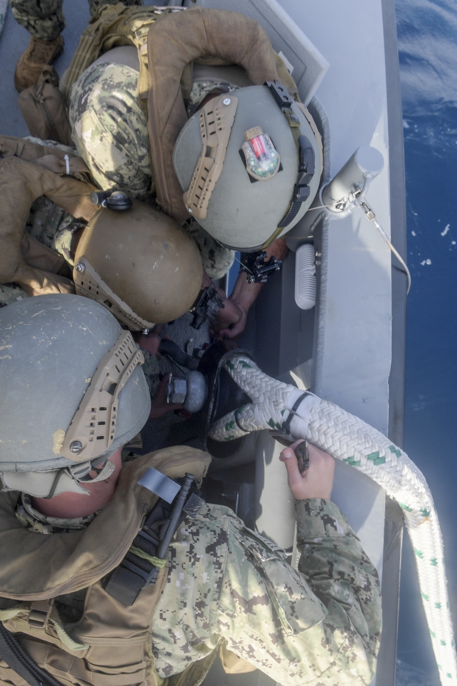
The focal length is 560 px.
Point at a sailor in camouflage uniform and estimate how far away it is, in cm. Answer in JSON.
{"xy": [129, 142], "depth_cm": 96.2}
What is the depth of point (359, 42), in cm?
115.9
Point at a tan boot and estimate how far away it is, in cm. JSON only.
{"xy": [35, 60], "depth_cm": 132.9}
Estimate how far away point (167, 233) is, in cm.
98.7
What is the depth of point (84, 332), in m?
0.733
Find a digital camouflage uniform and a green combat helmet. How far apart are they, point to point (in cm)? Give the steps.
Digital camouflage uniform: pixel (264, 597), depth ≈ 77.5 cm
Green combat helmet: pixel (249, 165), depth ≈ 84.2 cm
Offset in the image plane ≈ 62.1 cm
Depth offset = 84.2 - 77.5 = 6.7 cm
Total distance = √(offset in the image plane² + depth offset²) = √(62.1² + 6.7²) = 62.5 cm
